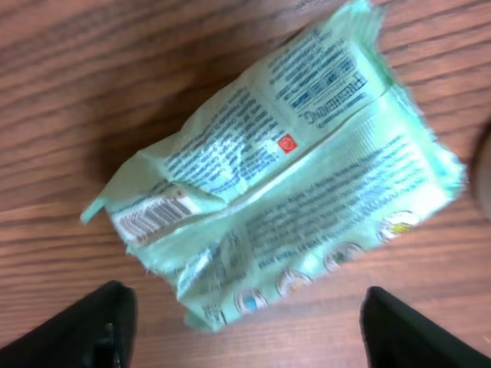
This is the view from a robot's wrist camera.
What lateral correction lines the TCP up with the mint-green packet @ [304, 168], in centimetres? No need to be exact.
2 cm right.
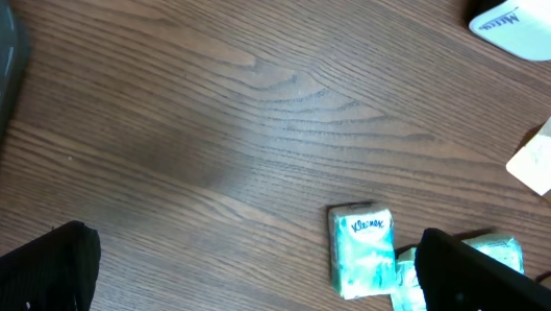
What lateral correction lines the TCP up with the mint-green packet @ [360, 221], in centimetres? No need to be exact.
9 cm right.
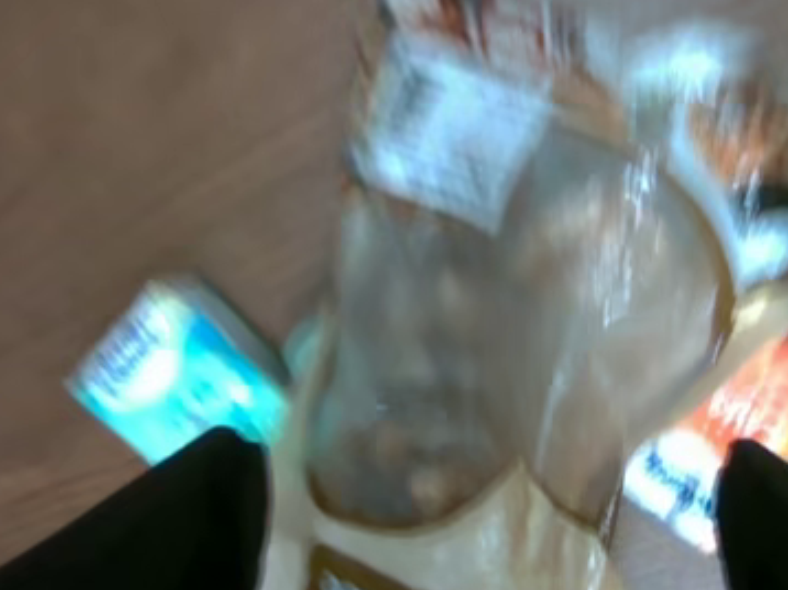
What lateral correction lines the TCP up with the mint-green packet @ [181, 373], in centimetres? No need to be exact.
10 cm left.
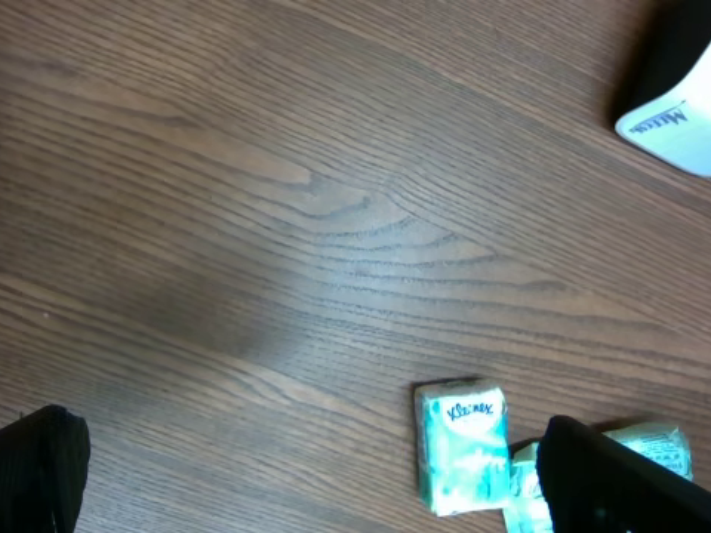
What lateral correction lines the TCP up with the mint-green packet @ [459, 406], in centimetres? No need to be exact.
9 cm right.
